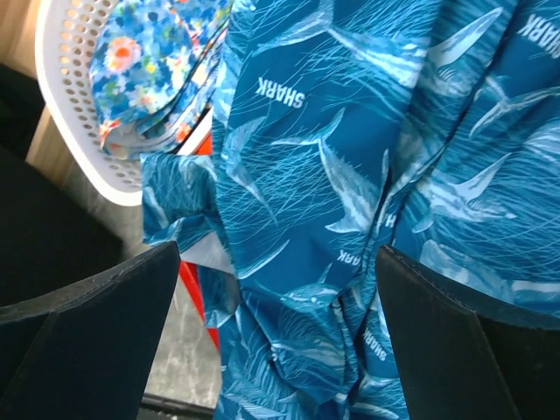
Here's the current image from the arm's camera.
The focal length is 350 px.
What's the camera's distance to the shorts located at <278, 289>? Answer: 21.9 cm
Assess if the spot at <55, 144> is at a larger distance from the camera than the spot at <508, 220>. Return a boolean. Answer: True
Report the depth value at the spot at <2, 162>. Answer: 41.5 cm
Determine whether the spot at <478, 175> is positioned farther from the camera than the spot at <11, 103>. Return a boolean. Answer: False
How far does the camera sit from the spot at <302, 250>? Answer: 22.2 cm
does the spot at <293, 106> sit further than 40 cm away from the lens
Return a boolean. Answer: False
